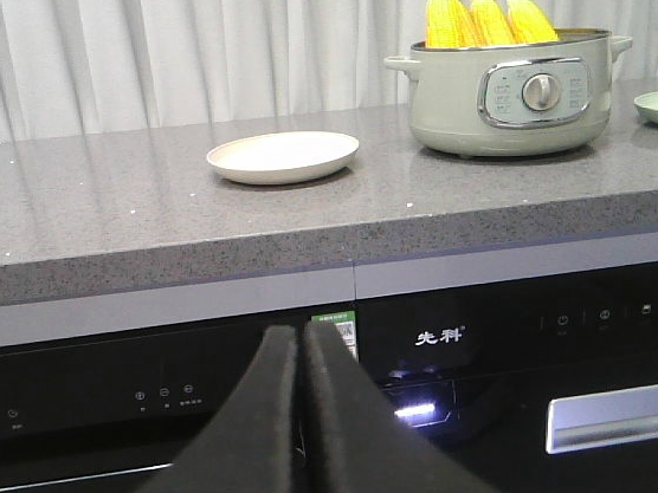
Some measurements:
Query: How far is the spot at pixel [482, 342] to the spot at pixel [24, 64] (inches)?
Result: Around 36.6 inches.
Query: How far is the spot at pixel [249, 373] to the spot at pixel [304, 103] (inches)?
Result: Around 42.9 inches.
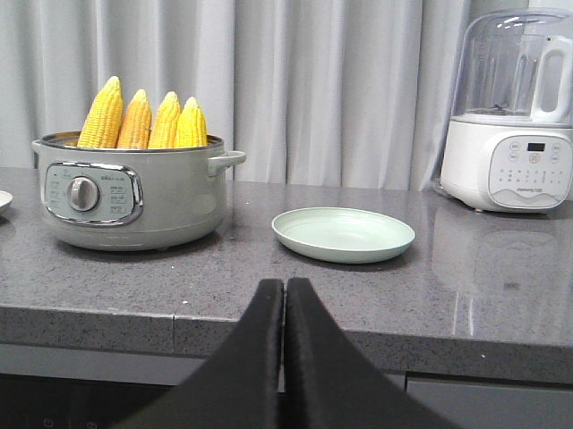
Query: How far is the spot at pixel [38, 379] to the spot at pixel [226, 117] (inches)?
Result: Around 26.2 inches.
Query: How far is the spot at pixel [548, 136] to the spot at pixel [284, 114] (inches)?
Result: Around 20.1 inches.
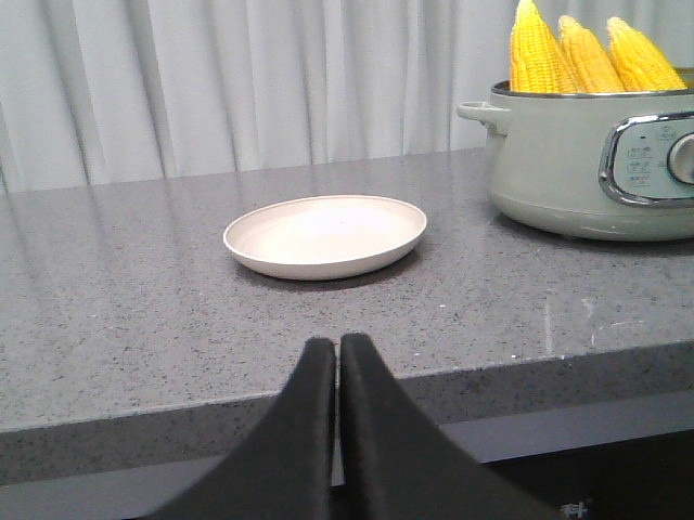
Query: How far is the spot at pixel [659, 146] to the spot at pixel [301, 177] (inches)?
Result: Around 20.5 inches.
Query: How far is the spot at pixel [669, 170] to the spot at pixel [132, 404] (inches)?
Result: Around 16.5 inches.
